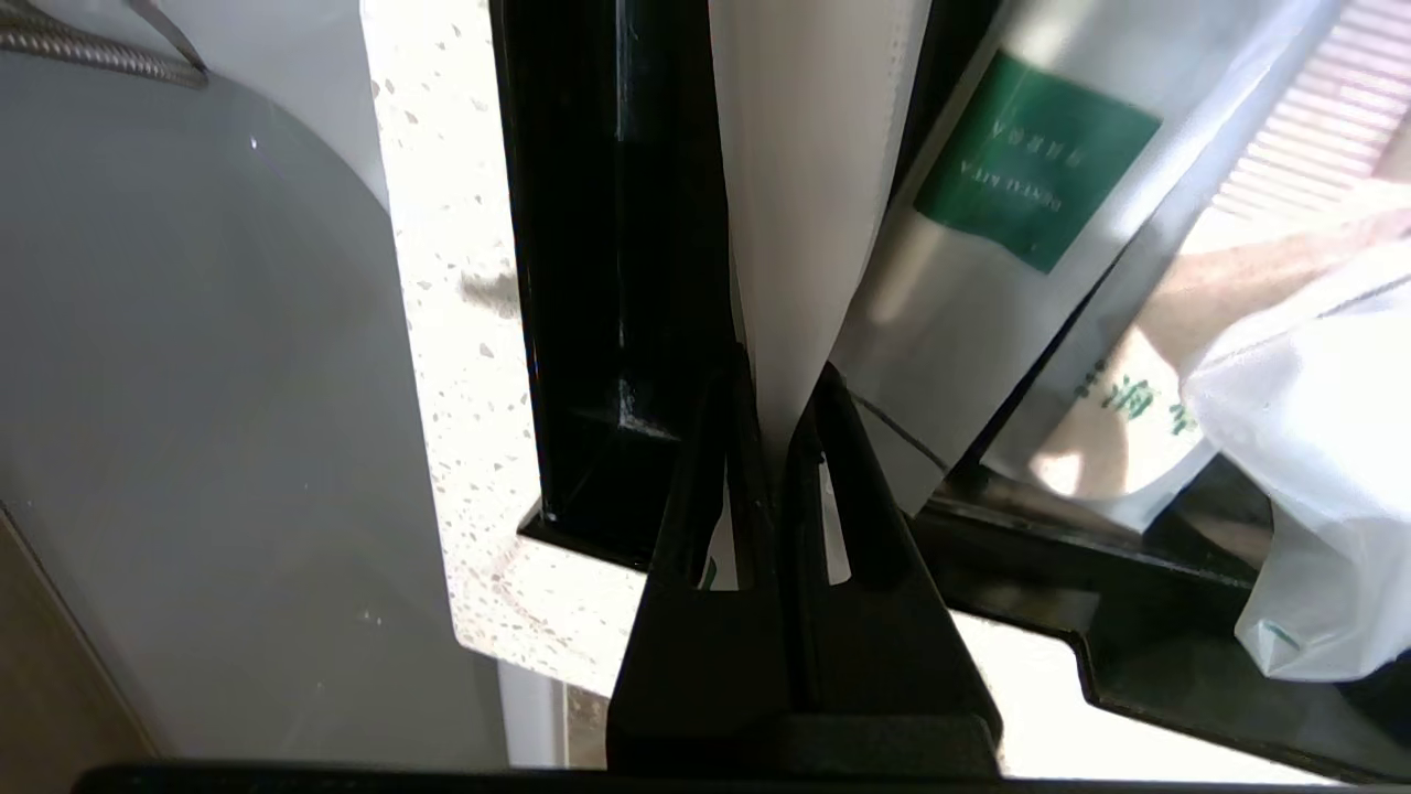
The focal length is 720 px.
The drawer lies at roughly 15.8 centimetres from the camera.
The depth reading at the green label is 11.7 centimetres.
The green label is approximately 2.7 centimetres in width.
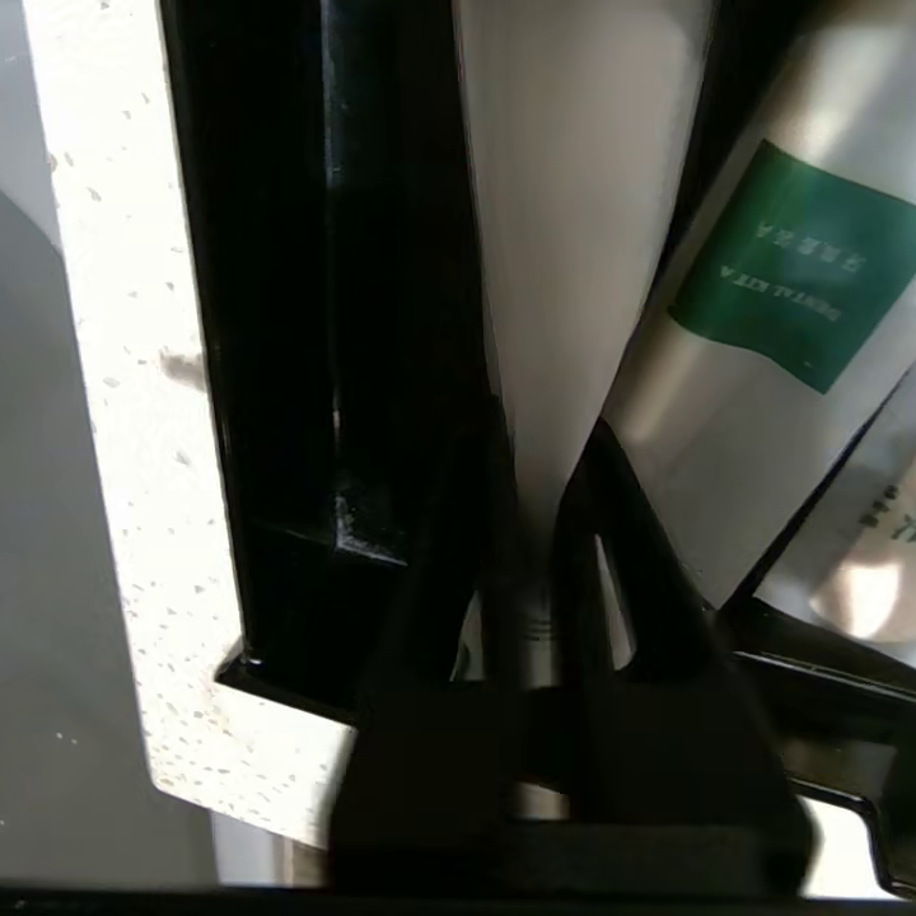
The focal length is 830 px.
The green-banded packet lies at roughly 11.5 centimetres from the camera.
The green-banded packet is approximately 2.7 centimetres in width.
